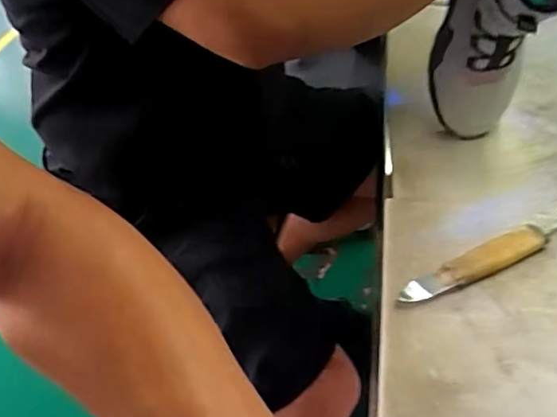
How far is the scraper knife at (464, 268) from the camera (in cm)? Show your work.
Edges: (397, 301), (544, 231)
Physical span across the line of sight ≈ 14.5 cm
Span in the image = √((544 − 397)² + (301 − 231)²) = 163 px
Focal length ≈ 600 px
Depth = focal length × physical span / span in the image = 600 × 14.5 / 163 = 53.4 cm
